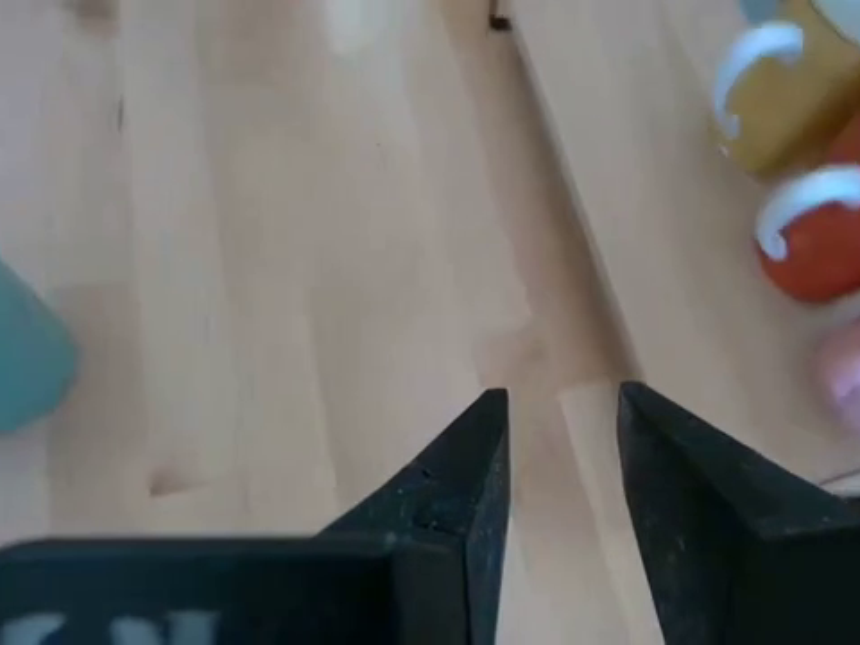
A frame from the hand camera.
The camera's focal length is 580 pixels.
[request] If the gripper moved sideways into the green mug, which side of the gripper, right or left, would trail behind the contact, as the camera sees it?
[a] right
[b] left
[reply] [a]
[request] If the camera had to dodge the green mug, which way should it dodge, right or left?
[a] right
[b] left
[reply] [a]
